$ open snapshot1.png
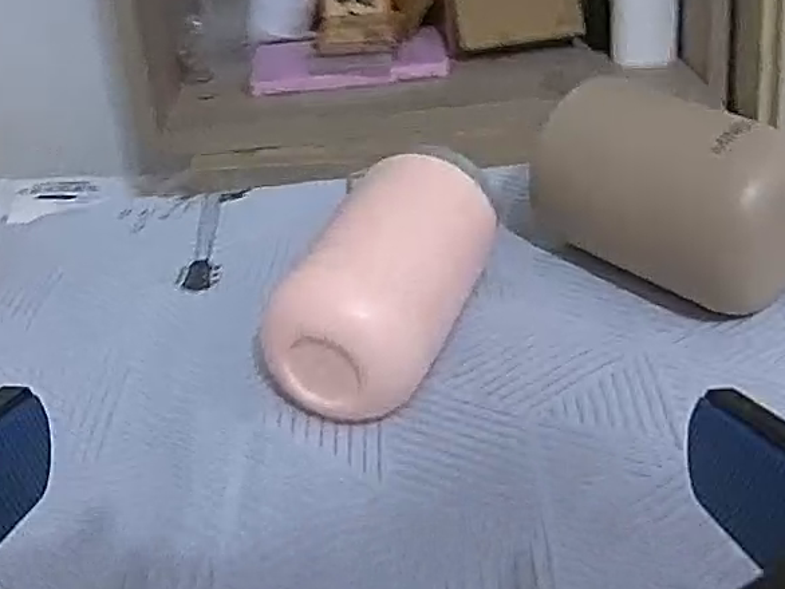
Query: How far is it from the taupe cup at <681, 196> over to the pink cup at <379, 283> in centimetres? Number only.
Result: 12.2
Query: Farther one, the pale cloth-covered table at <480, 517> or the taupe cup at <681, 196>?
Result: taupe cup
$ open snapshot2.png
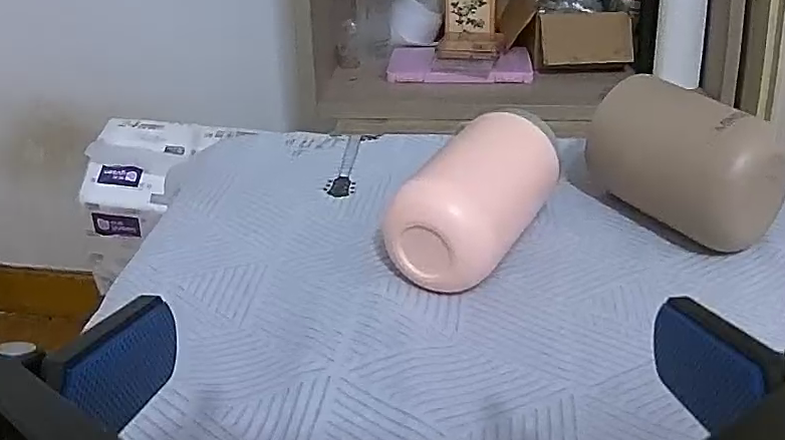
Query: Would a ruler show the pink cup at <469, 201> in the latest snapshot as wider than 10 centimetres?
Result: no
